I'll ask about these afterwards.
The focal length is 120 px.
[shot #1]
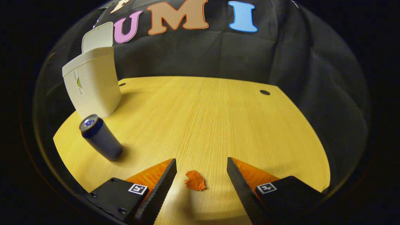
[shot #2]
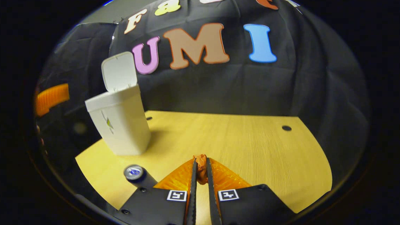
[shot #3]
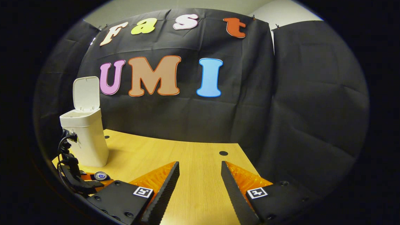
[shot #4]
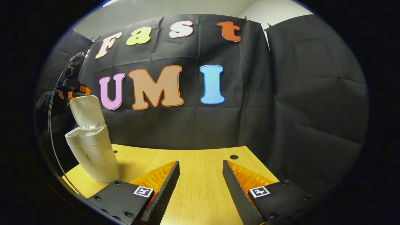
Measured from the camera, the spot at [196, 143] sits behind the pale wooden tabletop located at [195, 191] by 40.8 centimetres.
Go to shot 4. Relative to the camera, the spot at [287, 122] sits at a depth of 64.4 centimetres.
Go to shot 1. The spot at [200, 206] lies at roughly 11.9 centimetres from the camera.
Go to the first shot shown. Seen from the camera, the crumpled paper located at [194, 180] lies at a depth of 15.8 centimetres.
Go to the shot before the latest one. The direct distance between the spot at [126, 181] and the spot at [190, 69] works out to 74.8 centimetres.
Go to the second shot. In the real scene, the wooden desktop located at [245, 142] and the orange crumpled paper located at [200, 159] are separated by 33.0 centimetres, point to point.
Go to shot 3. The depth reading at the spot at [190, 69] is 67.8 centimetres.
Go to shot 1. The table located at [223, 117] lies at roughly 32.1 centimetres from the camera.
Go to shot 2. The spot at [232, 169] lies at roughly 28.6 centimetres from the camera.
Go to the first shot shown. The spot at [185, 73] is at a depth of 66.4 centimetres.
